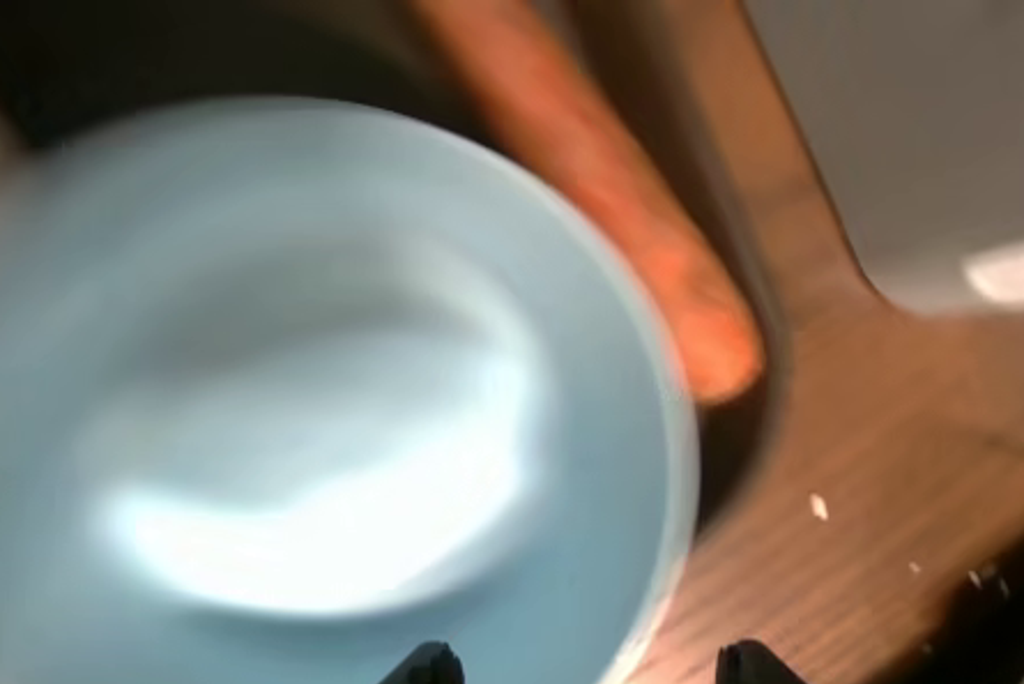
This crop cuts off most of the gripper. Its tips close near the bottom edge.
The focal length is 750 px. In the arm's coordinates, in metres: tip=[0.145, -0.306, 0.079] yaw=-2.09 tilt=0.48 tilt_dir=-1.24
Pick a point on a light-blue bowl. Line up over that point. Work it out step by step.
Light-blue bowl: pixel (304, 429)
Going straight down, the gripper lands at: (468, 532)
Gap right in the picture ≈ -0.034 m
Gap up in the picture ≈ 0.025 m
Picture right, in the arm's axes = (cos(yaw), sin(yaw)) = (cos(-2.09), sin(-2.09)) = (-0.496, -0.868)
Picture up, in the arm's axes = (-sin(yaw), cos(yaw)) = (0.868, -0.496)
Move = gap right · picture right + gap up · picture up = -0.034 · (-0.496, -0.868) + 0.025 · (0.868, -0.496) = (0.039, 0.017) m
Goal = tip + move = (0.145, -0.306) + (0.039, 0.017) = (0.184, -0.289) m
Distance to move = √(0.039² + 0.017²) = 0.043 m
Already lined up (within 0.02 m)? 0.043 ≥ 0.02, so no
